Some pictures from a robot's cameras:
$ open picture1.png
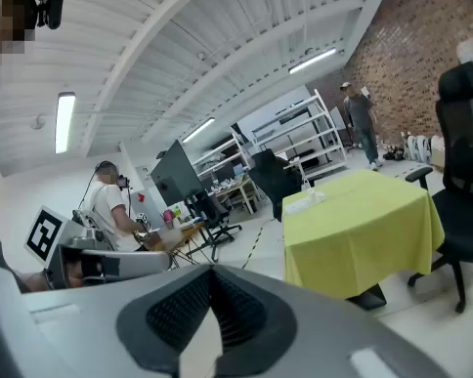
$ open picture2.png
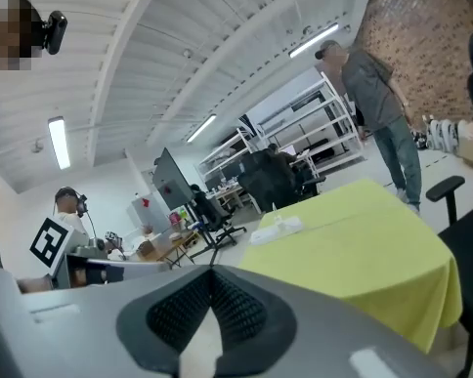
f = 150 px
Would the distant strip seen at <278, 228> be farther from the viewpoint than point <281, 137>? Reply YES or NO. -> NO
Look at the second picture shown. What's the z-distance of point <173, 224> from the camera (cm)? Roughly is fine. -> roughly 287 cm
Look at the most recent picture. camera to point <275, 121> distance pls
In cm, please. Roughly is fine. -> roughly 493 cm
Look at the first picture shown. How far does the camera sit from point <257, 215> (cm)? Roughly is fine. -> roughly 312 cm
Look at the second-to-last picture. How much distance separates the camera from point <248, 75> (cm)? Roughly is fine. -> roughly 299 cm
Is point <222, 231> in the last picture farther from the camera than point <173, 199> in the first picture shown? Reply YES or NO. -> YES
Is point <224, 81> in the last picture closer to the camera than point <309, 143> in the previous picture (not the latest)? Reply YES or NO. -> YES
